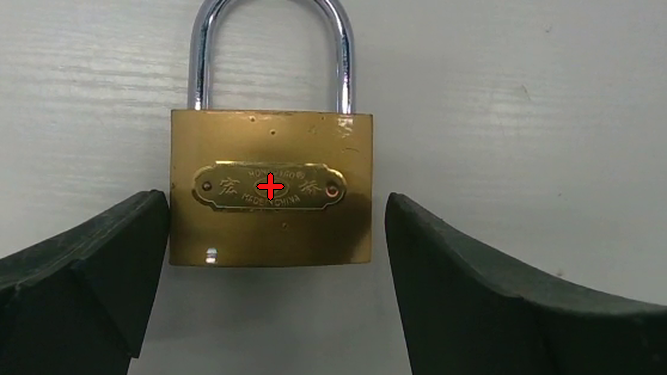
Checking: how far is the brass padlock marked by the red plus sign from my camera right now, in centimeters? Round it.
14 cm from the camera.
